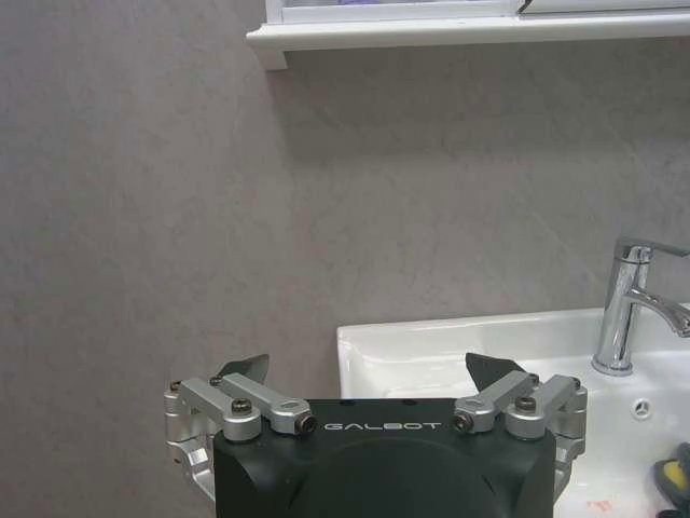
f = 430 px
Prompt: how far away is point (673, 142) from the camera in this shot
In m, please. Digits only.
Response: 0.603

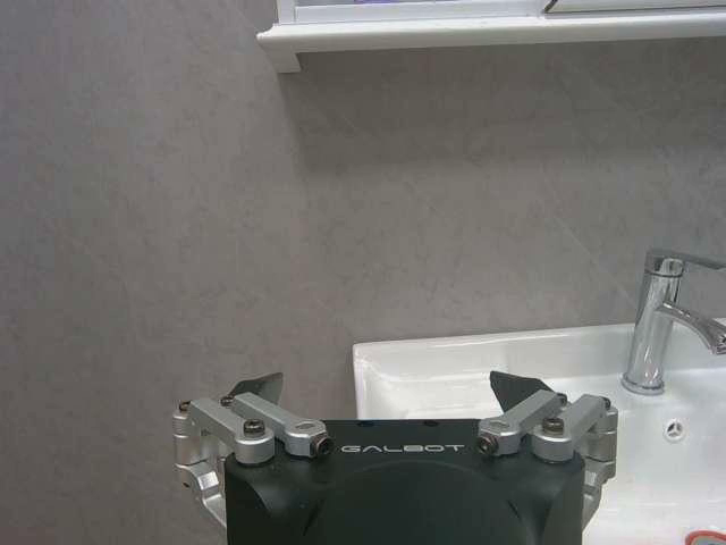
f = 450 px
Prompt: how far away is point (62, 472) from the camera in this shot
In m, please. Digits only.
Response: 0.672

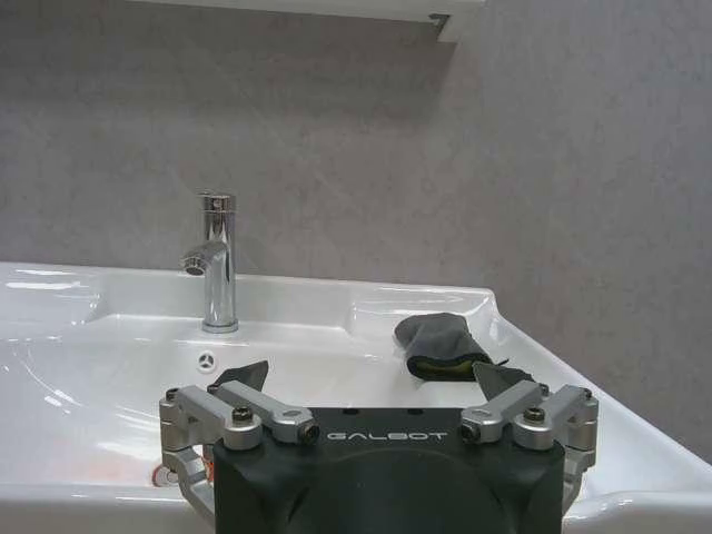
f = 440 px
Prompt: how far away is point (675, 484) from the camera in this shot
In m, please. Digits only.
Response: 0.250

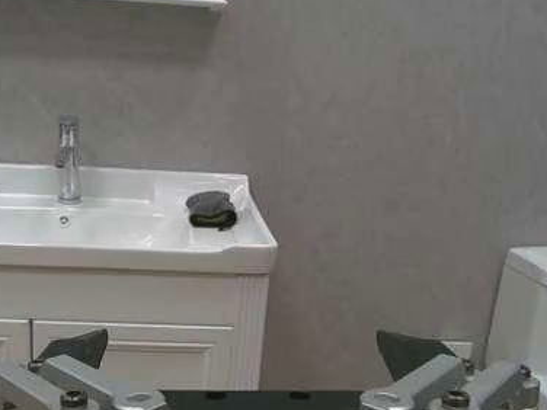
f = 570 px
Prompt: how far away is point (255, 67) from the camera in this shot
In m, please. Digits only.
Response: 1.299

